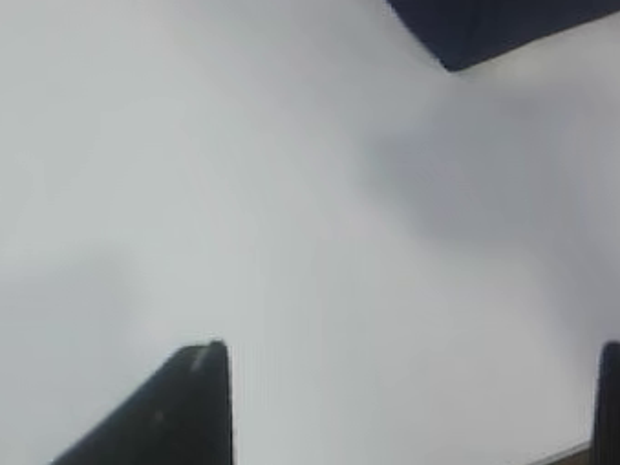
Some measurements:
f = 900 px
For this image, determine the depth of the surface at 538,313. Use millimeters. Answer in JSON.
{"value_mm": 352}
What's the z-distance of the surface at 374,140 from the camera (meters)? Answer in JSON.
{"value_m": 0.391}
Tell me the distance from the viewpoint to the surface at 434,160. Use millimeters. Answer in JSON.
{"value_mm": 384}
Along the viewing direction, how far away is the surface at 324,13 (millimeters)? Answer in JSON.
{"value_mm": 423}
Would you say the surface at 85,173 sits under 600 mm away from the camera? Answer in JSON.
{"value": true}
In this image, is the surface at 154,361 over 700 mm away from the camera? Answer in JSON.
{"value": false}
